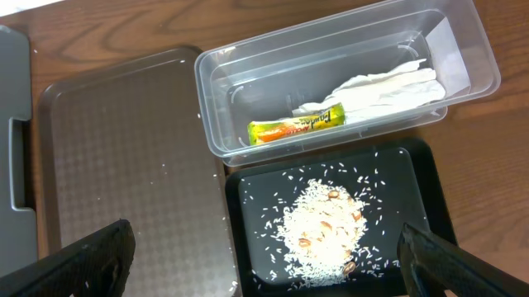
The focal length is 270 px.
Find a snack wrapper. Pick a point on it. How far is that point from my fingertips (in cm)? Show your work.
Where the fingertips would meet: at (261, 245), depth: about 9.5 cm
Snack wrapper: at (265, 131), depth: about 37.1 cm
Ahead = object depth - fingertip depth = 37.1 - 9.5 = 27.6 cm
Right of the fingertips: about 0.5 cm
Down from the fingertips: about -5.7 cm
Total distance = sqrt(ahead^2 + right^2 + down^2) = sqrt(27.6^2 + 0.5^2 + (-5.7)^2) = 28.2 cm
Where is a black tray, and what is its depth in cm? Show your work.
Position in the image: (410, 194)
Edges: (235, 248), (447, 208)
Span in the image = sqrt((447 - 235)^2 + (248 - 208)^2) = 216 px
Real span: about 28.3 cm
Distance = focal length * real span / span in the image = 270 * 28.3 / 216 = 35.4 cm
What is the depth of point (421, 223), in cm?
35.5
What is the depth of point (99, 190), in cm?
42.4
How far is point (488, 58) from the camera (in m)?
0.28
